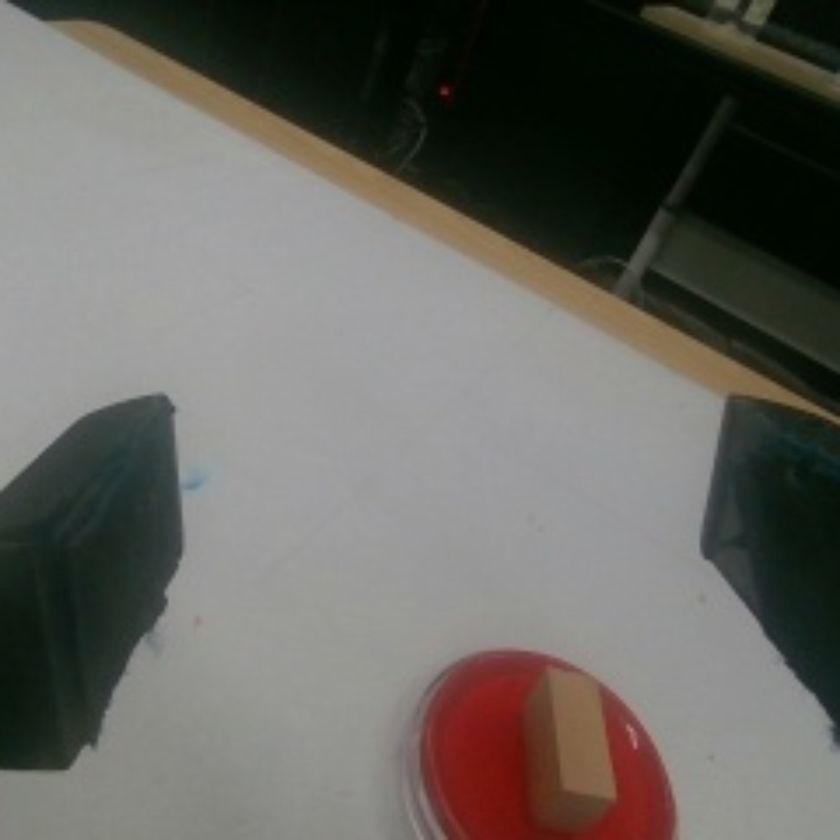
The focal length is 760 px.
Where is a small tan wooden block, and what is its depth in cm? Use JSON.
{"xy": [572, 778], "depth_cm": 18.9}
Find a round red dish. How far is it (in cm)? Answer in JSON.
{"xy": [470, 789], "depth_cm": 20.4}
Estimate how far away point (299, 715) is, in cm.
22.4
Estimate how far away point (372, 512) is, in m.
0.294
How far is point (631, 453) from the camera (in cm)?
37.4
